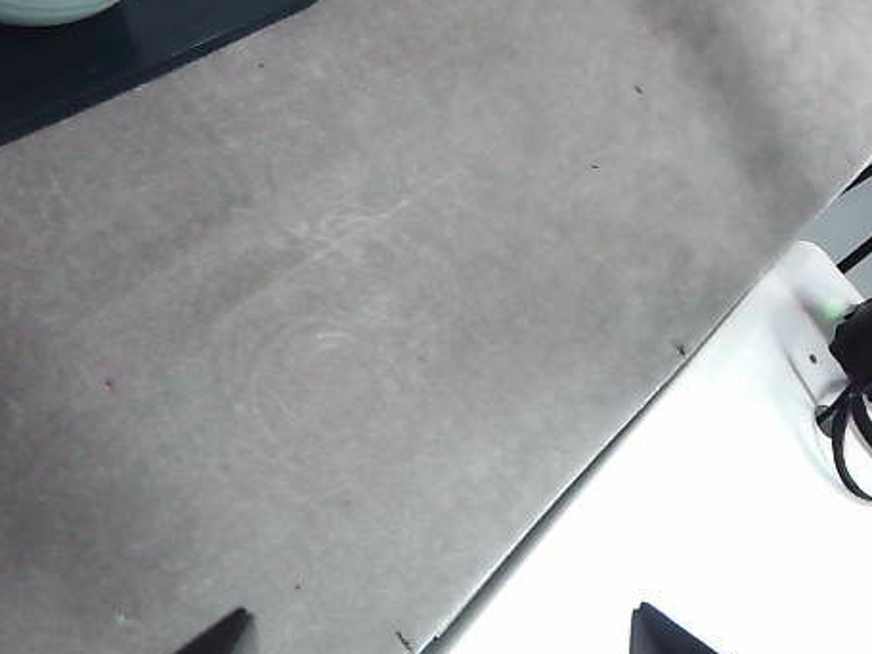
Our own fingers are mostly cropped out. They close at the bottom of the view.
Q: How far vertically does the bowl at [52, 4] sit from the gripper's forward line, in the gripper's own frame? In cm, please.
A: up by 10.1
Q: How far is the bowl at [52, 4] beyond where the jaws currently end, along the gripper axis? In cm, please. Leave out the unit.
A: 23.5
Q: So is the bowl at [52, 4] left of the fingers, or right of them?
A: left
